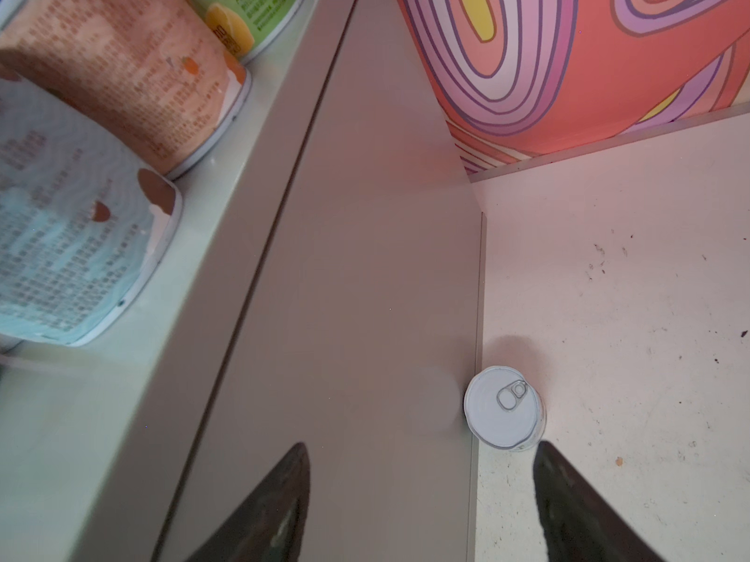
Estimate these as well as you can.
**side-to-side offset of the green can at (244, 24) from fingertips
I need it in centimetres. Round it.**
9 cm to the left.

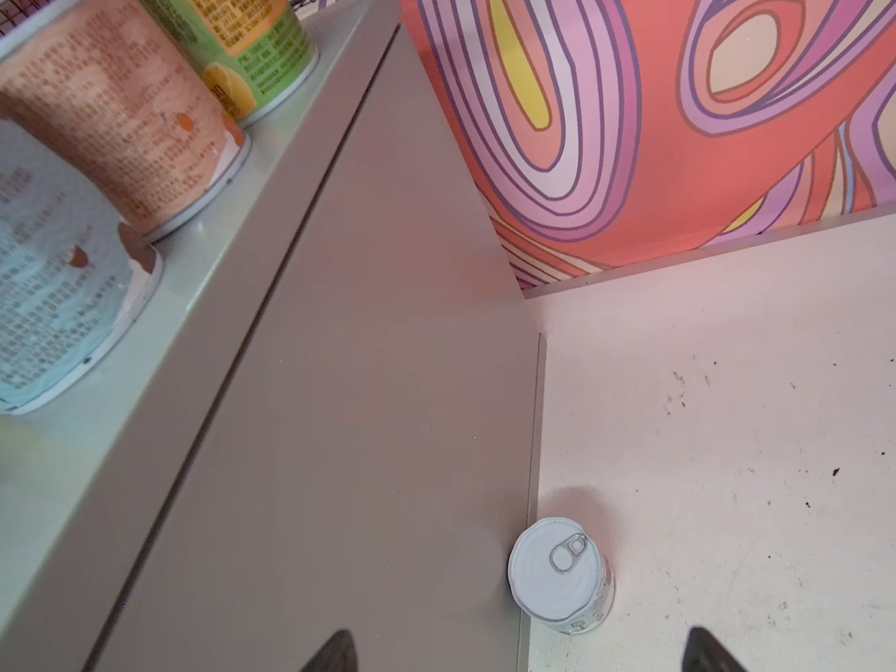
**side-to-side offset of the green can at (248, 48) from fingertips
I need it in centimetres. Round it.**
12 cm to the left.

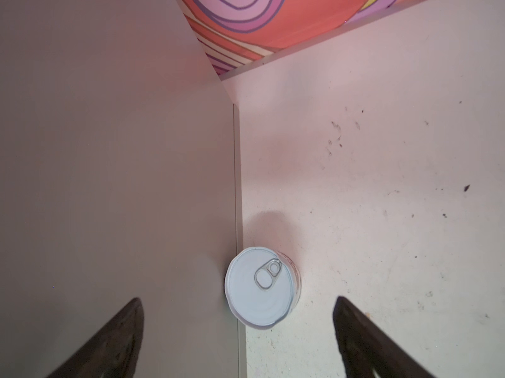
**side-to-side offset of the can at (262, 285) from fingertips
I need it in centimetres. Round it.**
3 cm to the right.

